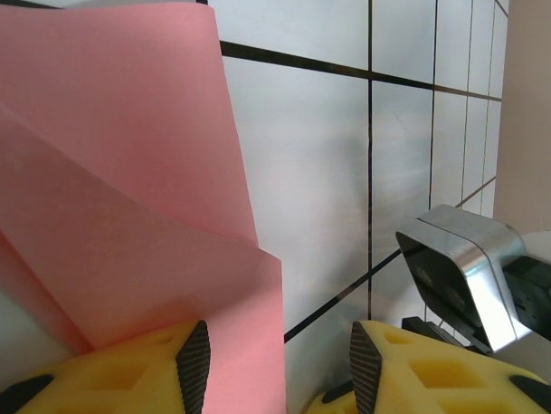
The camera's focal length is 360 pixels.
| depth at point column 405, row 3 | 0.193 m |
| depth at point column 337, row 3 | 0.141 m |
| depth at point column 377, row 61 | 0.173 m |
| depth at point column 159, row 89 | 0.084 m |
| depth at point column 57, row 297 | 0.071 m |
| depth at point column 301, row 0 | 0.123 m |
